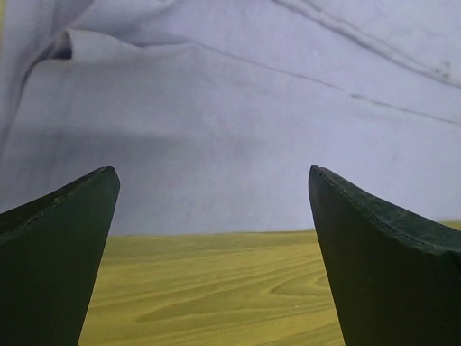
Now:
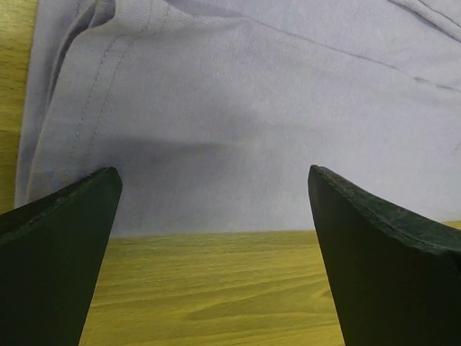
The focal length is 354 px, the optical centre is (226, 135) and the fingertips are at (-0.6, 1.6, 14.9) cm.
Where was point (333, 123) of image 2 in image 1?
[277, 135]
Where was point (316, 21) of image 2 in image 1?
[257, 45]
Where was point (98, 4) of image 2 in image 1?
[57, 41]
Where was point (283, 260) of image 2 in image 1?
[230, 263]
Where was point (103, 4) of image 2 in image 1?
[61, 40]
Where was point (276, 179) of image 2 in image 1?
[226, 186]
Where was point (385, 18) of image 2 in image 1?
[321, 41]
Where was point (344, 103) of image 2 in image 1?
[286, 117]
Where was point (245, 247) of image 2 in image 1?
[192, 253]
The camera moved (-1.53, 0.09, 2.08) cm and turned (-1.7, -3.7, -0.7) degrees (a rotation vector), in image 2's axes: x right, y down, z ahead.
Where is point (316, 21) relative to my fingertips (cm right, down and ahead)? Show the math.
Same point in image 1: (257, 45)
Lens distortion: small
Without the rotation = (257, 45) rotated by (1.7, 3.7, 0.7) degrees = (282, 33)
Shift in x = 282 − 316 = -34 px
Pixels from centre = 282 − 226 = 56 px
Depth = (focal length × move right − pixels from centre × move ahead) / shift = (354 × (-1.53) − 56 × 2.08) / (-34) = (-541.62 − 116.48) / (-34) = -658.1 / (-34) = 19.4 cm
Right of the camera = (x − centre x) × depth / focal length = (316 − 226) × 19.4 / 354 = 4.9 cm
Down from the camera = (y − centre y) × depth / focal length = (21 − 135) × 19.4 / 354 = -6.2 cm
From the fingertips = (right, down, depth) − fingertips = (4.9, -6.2, 19.4) − (-0.6, 1.6, 14.9) = (5.5, -7.8, 4.5) cm
Between the fingers? no
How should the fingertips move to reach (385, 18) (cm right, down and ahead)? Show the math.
Same point in image 1: (321, 41)
Lens distortion: small
Without the rotation = (321, 41) rotated by (1.7, 3.7, 0.7) degrees = (348, 29)
Shift in x = 348 − 385 = -37 px
Pixels from centre = 348 − 226 = 122 px
Depth = (focal length × move right − pixels from centre × move ahead) / shift = (354 × (-1.53) − 122 × 2.08) / (-37) = (-541.62 − 253.76) / (-37) = -795.38 / (-37) = 21.5 cm
Right of the camera ≈ 9.8 cm
Down from the camera ≈ -7.2 cm
From the fingertips = (right, down, depth) − fingertips = (9.8, -7.2, 21.5) − (-0.6, 1.6, 14.9) = (10.4, -8.8, 6.6) cm
Between the fingers? no
